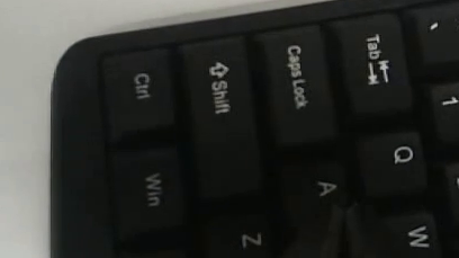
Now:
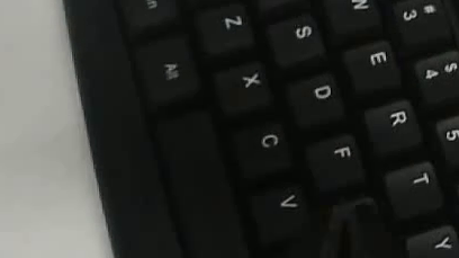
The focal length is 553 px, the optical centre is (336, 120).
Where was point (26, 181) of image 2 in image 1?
out of view
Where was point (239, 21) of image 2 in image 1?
[259, 242]
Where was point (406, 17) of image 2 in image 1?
out of view
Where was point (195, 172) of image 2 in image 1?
out of view
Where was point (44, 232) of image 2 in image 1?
out of view
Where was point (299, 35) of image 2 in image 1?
out of view
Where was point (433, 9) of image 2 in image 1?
out of view
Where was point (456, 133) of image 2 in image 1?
out of view
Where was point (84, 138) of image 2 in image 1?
out of view
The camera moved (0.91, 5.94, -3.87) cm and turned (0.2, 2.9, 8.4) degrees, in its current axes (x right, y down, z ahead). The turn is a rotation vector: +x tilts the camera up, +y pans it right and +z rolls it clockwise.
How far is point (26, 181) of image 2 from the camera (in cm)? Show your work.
Match in image 1: out of view, so can't triangulate
Estimated depth ≈ 17.0 cm
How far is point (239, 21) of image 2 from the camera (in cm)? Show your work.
Match in image 1: (259, 242)
Lens distortion: small
With the camera's turn undone = (259, 242) rotated by (-0.2, -2.9, -8.4) degrees = (249, 257)
Shift in y = 257 - 21 = 236 px
Pixels from centre = 257 - 120 = 137 px
Depth = (focal length × move down - pixels from centre × move ahead) / shift = (553 × 5.94 - 137 × (-3.87)) / 236 = (3284.82 - (-530.19)) / 236 = 3815.01 / 236 = 16.2 cm
